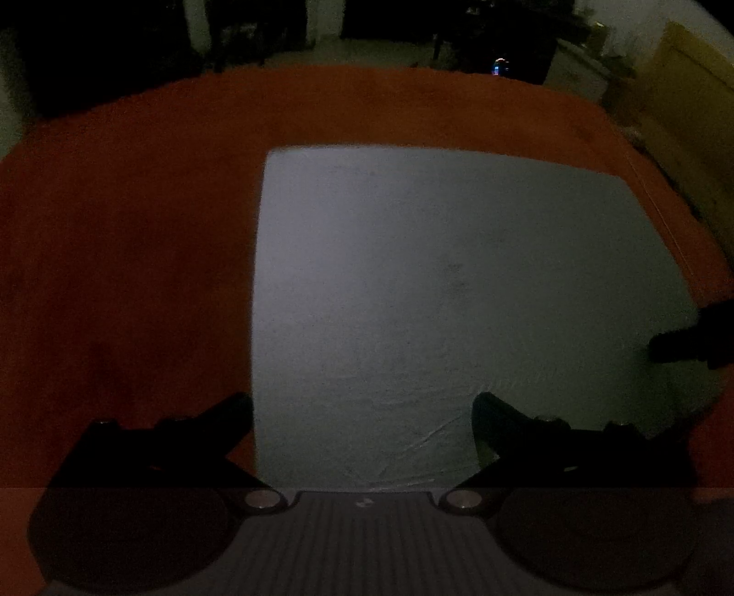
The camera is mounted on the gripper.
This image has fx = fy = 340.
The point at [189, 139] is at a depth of 0.474 meters.
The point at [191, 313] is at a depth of 0.305 meters.
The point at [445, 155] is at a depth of 0.233 meters.
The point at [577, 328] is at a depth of 0.165 meters.
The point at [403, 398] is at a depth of 0.139 meters.
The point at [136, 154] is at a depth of 0.458 meters.
